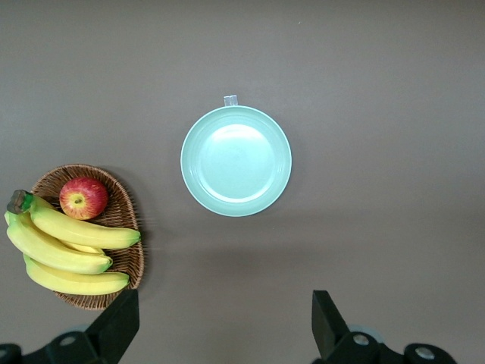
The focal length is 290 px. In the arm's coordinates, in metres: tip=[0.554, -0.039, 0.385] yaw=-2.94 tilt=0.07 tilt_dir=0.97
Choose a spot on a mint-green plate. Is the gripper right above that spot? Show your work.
Mint-green plate: at (236, 152)
Going straight down, the gripper lands at: (249, 190)
Offset right in the image ≈ -0.022 m
Offset up in the image ≈ 0.072 m
Image right, in the arm's axes = (cos(yaw), sin(yaw)) = (cos(-2.94), sin(-2.94)) = (-0.980, -0.200)
Image up, in the arm's axes = (-sin(yaw), cos(yaw)) = (0.200, -0.980)
Move = offset right × image right + offset up × image up = -0.022 × (-0.980, -0.200) + 0.072 × (0.200, -0.980) = (0.036, -0.066) m
Goal = tip + move = (0.554, -0.039) + (0.036, -0.066) = (0.590, -0.105) m
Length of the move = √(0.036² + (-0.066)²) = 0.075 m
Lined up (within 0.02 m)? 0.075 ≥ 0.02, so no
